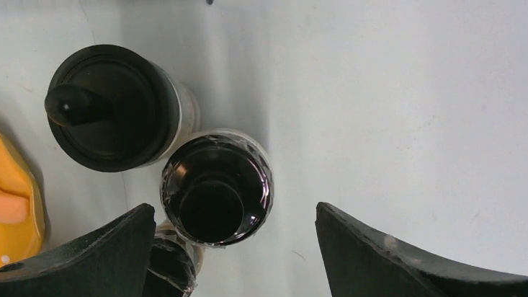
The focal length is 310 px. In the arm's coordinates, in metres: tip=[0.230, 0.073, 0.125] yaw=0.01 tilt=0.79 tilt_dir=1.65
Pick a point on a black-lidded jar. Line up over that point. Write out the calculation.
Black-lidded jar: pixel (216, 189)
Where the gripper would land: (234, 209)
Gap right in the picture ≈ -0.005 m
Gap up in the picture ≈ 0.015 m
Picture right, in the arm's axes = (cos(yaw), sin(yaw)) = (cos(0.01), sin(0.01)) = (1.000, 0.010)
Picture up, in the arm's axes = (-sin(yaw), cos(yaw)) = (-0.010, 1.000)
Move = gap right · picture right + gap up · picture up = -0.005 · (1.000, 0.010) + 0.015 · (-0.010, 1.000) = (-0.005, 0.015) m
Target = tip + move = (0.230, 0.073) + (-0.005, 0.015) = (0.225, 0.088) m
Length of the move = √((-0.005)² + 0.015²) = 0.016 m
Already lined up (within 0.02 m)? 0.016 < 0.02, so yes
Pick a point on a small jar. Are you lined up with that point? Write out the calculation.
Small jar: pixel (169, 274)
Where the gripper would land: (234, 209)
Gap right in the picture ≈ -0.034 m
Gap up in the picture ≈ -0.036 m
Picture right, in the arm's axes = (cos(yaw), sin(yaw)) = (cos(0.01), sin(0.01)) = (1.000, 0.010)
Picture up, in the arm's axes = (-sin(yaw), cos(yaw)) = (-0.010, 1.000)
Move = gap right · picture right + gap up · picture up = -0.034 · (1.000, 0.010) + (-0.036) · (-0.010, 1.000) = (-0.034, -0.036) m
Target = tip + move = (0.230, 0.073) + (-0.034, -0.036) = (0.196, 0.037) m
Length of the move = √((-0.034)² + (-0.036)²) = 0.050 m
Lined up (within 0.02 m)? 0.050 ≥ 0.02, so no
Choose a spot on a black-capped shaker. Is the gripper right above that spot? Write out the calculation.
Black-capped shaker: pixel (112, 108)
Where the gripper would land: (234, 209)
Gap right in the picture ≈ -0.056 m
Gap up in the picture ≈ 0.048 m
Picture right, in the arm's axes = (cos(yaw), sin(yaw)) = (cos(0.01), sin(0.01)) = (1.000, 0.010)
Picture up, in the arm's axes = (-sin(yaw), cos(yaw)) = (-0.010, 1.000)
Move = gap right · picture right + gap up · picture up = -0.056 · (1.000, 0.010) + 0.048 · (-0.010, 1.000) = (-0.056, 0.047) m
Target = tip + move = (0.230, 0.073) + (-0.056, 0.047) = (0.174, 0.120) m
Length of the move = √((-0.056)² + 0.047²) = 0.073 m
Lined up (within 0.02 m)? 0.073 ≥ 0.02, so no
